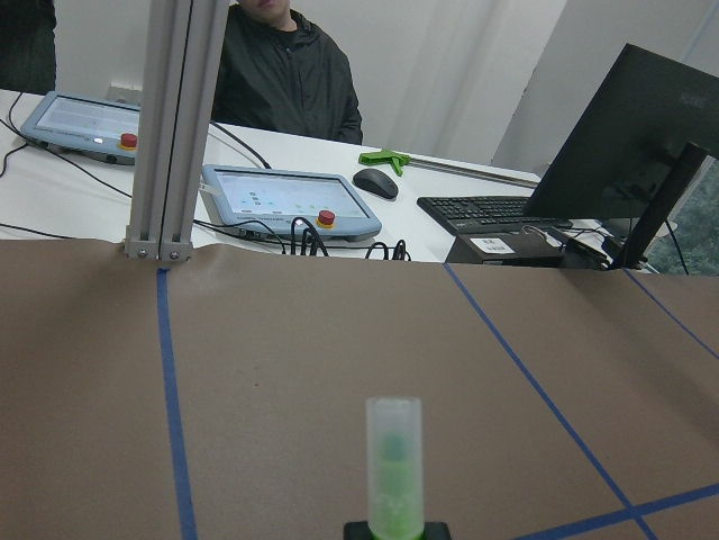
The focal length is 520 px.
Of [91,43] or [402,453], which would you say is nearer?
[402,453]

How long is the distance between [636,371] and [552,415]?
20.4 cm

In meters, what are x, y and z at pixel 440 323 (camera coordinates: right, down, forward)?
(0.101, 0.064, 0.649)

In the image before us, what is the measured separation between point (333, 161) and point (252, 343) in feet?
2.654

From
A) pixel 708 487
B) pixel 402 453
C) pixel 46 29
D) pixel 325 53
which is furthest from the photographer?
pixel 325 53

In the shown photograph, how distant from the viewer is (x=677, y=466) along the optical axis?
0.563 meters

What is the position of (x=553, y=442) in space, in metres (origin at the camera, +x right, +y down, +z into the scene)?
(0.199, 0.175, 0.535)

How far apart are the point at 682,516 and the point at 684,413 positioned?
0.600 ft

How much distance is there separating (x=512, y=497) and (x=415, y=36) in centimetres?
244.3

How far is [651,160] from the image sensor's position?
1017 millimetres

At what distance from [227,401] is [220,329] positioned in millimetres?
91

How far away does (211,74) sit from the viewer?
0.479 metres

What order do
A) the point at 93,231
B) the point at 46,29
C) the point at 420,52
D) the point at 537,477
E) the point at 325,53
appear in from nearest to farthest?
the point at 537,477, the point at 93,231, the point at 46,29, the point at 325,53, the point at 420,52

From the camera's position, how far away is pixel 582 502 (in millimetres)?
481

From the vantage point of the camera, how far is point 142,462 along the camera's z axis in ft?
1.260

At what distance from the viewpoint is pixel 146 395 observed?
43.3 centimetres

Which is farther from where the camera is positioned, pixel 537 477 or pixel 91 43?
pixel 91 43

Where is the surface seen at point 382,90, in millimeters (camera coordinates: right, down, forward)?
(115, -914, 2627)

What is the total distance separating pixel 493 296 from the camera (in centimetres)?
74.4

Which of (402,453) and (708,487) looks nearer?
(402,453)

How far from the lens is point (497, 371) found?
1.978 ft

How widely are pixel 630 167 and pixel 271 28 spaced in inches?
40.14

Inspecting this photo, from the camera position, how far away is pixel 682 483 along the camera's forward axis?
54.4cm
